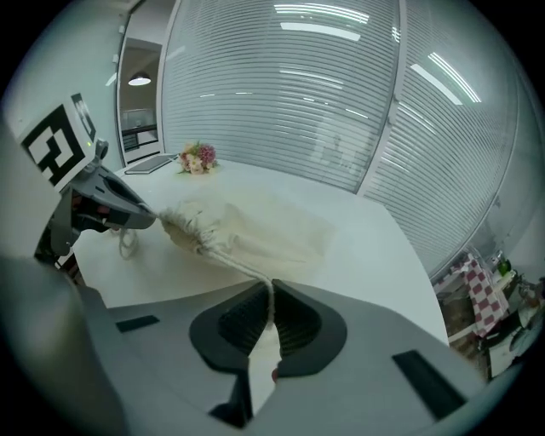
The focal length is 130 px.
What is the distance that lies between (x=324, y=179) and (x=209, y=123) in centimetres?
57.4

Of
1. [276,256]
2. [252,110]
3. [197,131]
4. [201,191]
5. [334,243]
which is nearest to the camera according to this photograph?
[276,256]

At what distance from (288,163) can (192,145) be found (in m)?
0.361

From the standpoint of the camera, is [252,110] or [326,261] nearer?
[326,261]

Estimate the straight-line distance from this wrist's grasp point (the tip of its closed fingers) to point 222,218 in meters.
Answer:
0.159

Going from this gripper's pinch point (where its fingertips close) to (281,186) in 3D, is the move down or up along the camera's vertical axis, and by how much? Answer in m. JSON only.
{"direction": "up", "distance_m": 0.146}

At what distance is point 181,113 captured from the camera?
0.465m

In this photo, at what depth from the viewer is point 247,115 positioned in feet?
1.424

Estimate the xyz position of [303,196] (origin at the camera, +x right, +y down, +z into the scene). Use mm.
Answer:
(92, -60, 364)

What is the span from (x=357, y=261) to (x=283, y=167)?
1.452 feet

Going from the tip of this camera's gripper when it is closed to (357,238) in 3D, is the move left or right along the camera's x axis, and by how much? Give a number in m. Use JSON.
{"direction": "right", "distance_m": 0.201}

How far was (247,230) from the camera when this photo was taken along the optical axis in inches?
8.74

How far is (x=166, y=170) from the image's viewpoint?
388 millimetres

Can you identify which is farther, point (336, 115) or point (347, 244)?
point (336, 115)

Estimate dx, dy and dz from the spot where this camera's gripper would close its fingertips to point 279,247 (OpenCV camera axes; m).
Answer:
(0.020, -0.003, 0.100)

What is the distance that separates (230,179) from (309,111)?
14.85 inches

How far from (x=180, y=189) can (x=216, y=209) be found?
0.153 metres

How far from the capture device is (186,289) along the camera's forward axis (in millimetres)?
129

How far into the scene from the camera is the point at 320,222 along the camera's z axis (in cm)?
28.1

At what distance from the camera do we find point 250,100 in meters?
0.398

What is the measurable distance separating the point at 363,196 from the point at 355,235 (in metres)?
0.318

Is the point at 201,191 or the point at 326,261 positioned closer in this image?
the point at 326,261

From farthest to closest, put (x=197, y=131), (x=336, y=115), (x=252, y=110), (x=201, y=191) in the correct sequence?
(x=197, y=131) > (x=252, y=110) > (x=336, y=115) > (x=201, y=191)

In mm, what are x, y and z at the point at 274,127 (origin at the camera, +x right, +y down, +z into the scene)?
(11, -351, 441)

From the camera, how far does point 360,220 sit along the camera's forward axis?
322 mm

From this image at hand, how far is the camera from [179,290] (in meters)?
0.124

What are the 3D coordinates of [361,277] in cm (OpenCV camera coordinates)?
(15.1, 10.2, 17.9)
